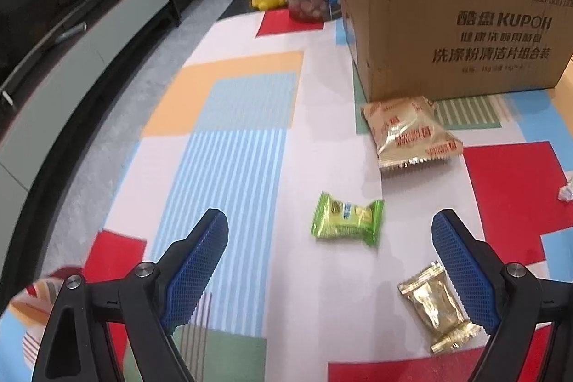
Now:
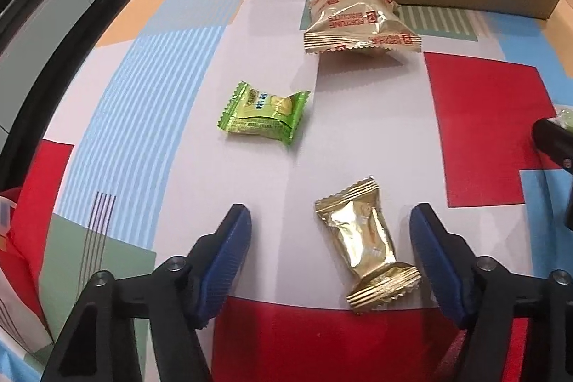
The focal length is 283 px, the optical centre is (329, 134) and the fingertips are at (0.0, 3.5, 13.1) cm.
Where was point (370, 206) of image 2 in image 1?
[441, 284]
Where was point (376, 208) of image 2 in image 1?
[445, 284]
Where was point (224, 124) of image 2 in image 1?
[315, 231]
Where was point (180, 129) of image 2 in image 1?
[270, 233]
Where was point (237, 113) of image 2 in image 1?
[325, 222]
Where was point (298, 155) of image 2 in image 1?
[379, 250]
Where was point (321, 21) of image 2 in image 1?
[389, 141]
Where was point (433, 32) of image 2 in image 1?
[466, 126]
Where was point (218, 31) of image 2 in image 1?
[280, 136]
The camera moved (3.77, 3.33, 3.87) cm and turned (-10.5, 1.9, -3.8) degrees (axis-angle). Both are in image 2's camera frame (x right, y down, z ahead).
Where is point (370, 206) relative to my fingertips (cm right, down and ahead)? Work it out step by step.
Same point in image 1: (441, 284)
Lens distortion: too large to triangulate
Depth by eye ≈ 11.6 cm
Right of the camera = (x − centre x) × depth ÷ focal length = (370 − 329) × 11.6 ÷ 283 = 1.7 cm
Down from the camera = (y − centre y) × depth ÷ focal length = (206 − 134) × 11.6 ÷ 283 = 3.0 cm
From the fingertips = (right, down, depth) − fingertips = (1.7, 3.0, 11.6) − (0.0, 3.5, 13.1) = (1.7, -0.5, -1.5) cm
Would the fingertips close on that exact spot? yes
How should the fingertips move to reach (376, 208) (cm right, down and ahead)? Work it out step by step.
Same point in image 1: (445, 284)
Lens distortion: too large to triangulate
Depth by eye ≈ 11.6 cm
Right of the camera = (x − centre x) × depth ÷ focal length = (376 − 329) × 11.6 ÷ 283 = 1.9 cm
Down from the camera = (y − centre y) × depth ÷ focal length = (208 − 134) × 11.6 ÷ 283 = 3.0 cm
From the fingertips = (right, down, depth) − fingertips = (1.9, 3.0, 11.6) − (0.0, 3.5, 13.1) = (1.9, -0.5, -1.5) cm
Would the fingertips close on that exact spot? yes
